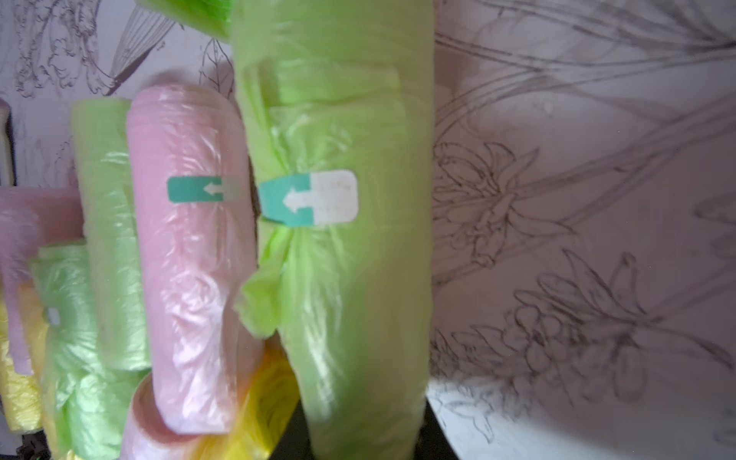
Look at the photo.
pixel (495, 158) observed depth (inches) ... 4
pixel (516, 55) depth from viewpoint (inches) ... 3
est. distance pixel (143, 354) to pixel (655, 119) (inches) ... 9
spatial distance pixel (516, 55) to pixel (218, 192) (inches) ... 5
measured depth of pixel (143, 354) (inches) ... 5
